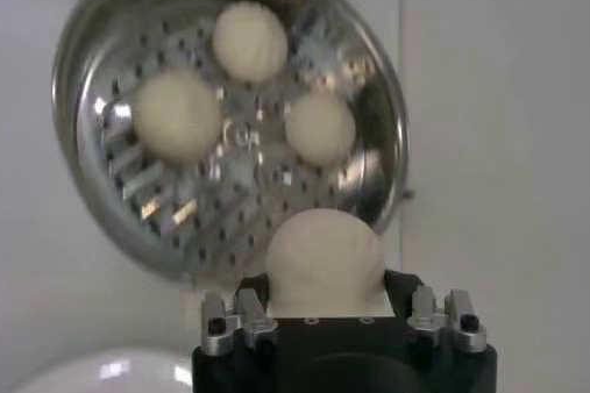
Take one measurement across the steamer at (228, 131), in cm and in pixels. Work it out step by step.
True size ≈ 28.6 cm
Opposite edges: (56, 131), (407, 131)
Apparent size = 407 - 56 = 351 px
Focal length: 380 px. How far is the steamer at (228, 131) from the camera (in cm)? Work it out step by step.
Distance = focal length · true size / apparent size = 380 · 28.6 / 351 = 31.0 cm
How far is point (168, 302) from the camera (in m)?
0.45
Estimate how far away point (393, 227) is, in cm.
61.4
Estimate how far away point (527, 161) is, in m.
0.46
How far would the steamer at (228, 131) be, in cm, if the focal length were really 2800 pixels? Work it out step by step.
Distance = focal length · true size / apparent size = 2800 · 28.6 / 351 = 228.1 cm
